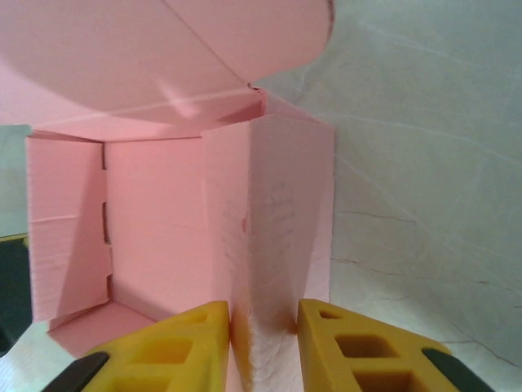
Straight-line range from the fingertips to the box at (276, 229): 1.1 in.
